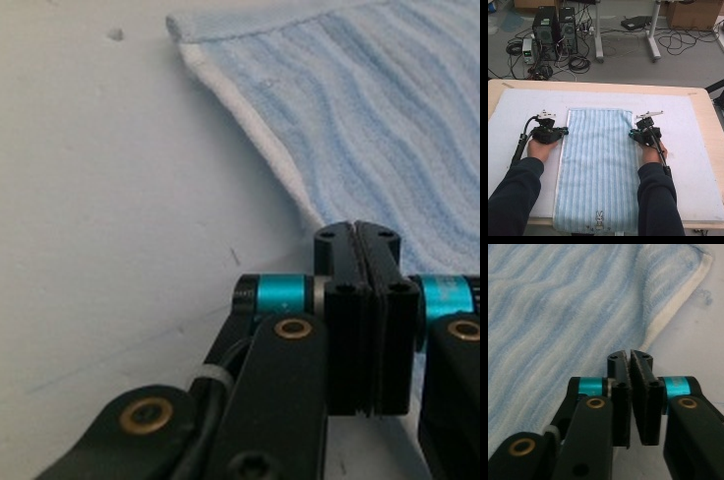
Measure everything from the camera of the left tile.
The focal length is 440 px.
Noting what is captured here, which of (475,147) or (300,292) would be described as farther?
(475,147)

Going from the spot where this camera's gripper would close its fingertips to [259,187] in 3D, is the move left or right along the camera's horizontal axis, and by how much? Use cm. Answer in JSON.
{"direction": "left", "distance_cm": 2.2}

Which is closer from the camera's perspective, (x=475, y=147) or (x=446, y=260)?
(x=446, y=260)

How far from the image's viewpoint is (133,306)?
0.11 m

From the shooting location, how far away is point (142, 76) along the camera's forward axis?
0.16 metres

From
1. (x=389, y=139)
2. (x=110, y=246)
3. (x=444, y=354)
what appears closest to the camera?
(x=444, y=354)

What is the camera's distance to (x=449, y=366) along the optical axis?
61mm

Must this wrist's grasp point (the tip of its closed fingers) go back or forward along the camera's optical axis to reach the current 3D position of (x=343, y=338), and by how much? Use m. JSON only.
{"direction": "back", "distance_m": 0.034}

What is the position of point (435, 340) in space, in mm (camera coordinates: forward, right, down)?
(67, 32, 17)

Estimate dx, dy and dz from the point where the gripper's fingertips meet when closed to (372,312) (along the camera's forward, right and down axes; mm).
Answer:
(-34, -4, 6)

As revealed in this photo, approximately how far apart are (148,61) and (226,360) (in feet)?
0.42

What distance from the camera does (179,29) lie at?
165 millimetres

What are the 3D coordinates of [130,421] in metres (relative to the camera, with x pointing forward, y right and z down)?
(0.058, -0.014, 0.023)

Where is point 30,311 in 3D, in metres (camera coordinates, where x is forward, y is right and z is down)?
(0.111, -0.048, 0.017)

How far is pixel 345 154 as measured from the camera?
137 mm

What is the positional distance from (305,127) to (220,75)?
0.116 ft

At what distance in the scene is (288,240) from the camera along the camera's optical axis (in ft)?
0.40

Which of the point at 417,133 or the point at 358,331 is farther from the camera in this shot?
the point at 417,133

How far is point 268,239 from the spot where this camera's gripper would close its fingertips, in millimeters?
25

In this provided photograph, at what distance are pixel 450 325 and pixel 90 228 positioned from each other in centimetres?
9.5

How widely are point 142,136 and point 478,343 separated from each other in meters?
0.12

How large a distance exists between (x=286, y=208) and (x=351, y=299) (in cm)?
5.0

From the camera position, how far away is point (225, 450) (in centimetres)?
5.1

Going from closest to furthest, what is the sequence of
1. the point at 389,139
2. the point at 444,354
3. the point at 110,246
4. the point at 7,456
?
the point at 444,354
the point at 7,456
the point at 110,246
the point at 389,139

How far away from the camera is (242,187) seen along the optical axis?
135 mm

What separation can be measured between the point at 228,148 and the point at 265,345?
0.09 meters

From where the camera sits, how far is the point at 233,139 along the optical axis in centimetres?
14.5
